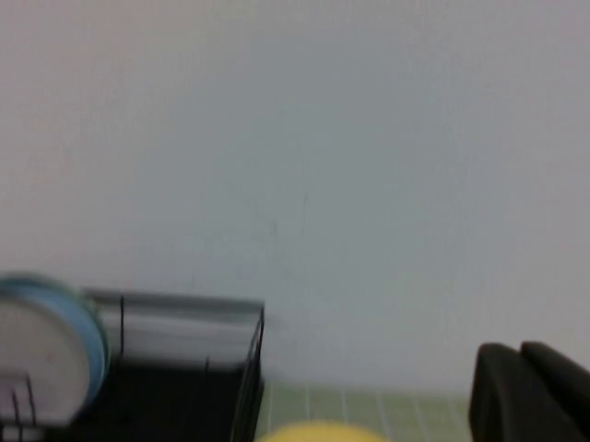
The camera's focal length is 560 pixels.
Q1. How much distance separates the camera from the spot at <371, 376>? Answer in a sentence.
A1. Looking through the camera, the spot at <371, 376> is about 79.5cm away.

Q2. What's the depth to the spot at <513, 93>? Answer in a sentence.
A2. From the lens, the spot at <513, 93> is about 65.7cm away.

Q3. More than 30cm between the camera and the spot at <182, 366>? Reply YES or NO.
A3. YES.

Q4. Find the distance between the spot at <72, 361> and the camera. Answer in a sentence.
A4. The spot at <72, 361> lies at roughly 59.9cm from the camera.

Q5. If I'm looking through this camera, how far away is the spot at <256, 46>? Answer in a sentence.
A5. The spot at <256, 46> appears at a camera distance of 64.3cm.

